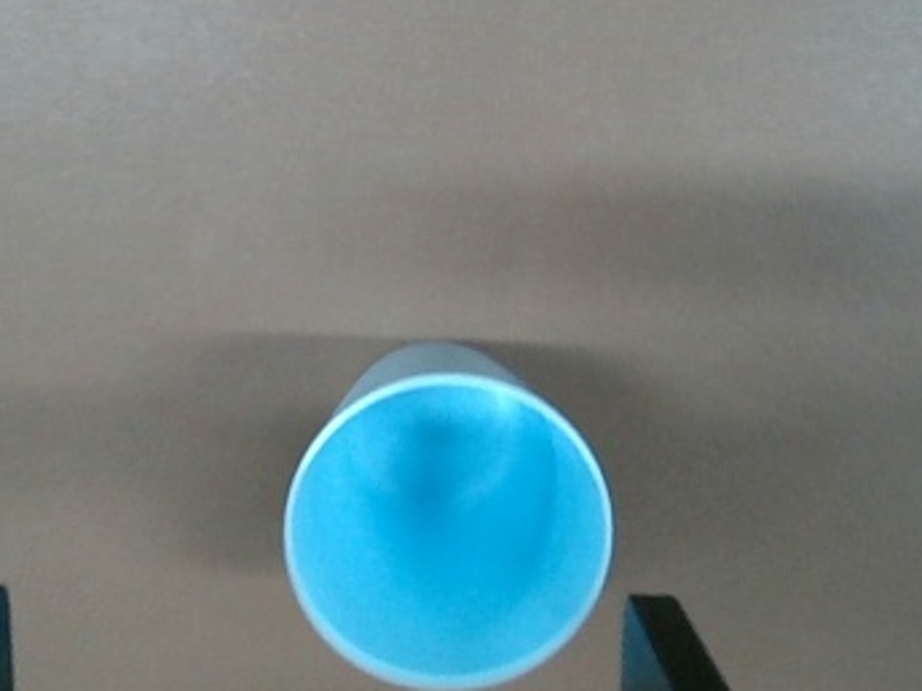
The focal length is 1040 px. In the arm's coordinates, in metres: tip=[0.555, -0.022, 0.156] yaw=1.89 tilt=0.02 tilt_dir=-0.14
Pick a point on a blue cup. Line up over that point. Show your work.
Blue cup: pixel (448, 515)
Going straight down, the gripper lands at: (355, 405)
Offset right in the image ≈ 0.029 m
Offset up in the image ≈ -0.036 m
Image right, in the arm's axes = (cos(yaw), sin(yaw)) = (cos(1.89), sin(1.89)) = (-0.314, 0.949)
Image up, in the arm's axes = (-sin(yaw), cos(yaw)) = (-0.949, -0.314)
Move = offset right · image right + offset up · image up = 0.029 · (-0.314, 0.949) + (-0.036) · (-0.949, -0.314) = (0.025, 0.039) m
Target = tip + move = (0.555, -0.022) + (0.025, 0.039) = (0.580, 0.017) m
Length of the move = √(0.025² + 0.039²) = 0.046 m
Lined up before the move (within 0.02 m)? 0.046 ≥ 0.02, so no
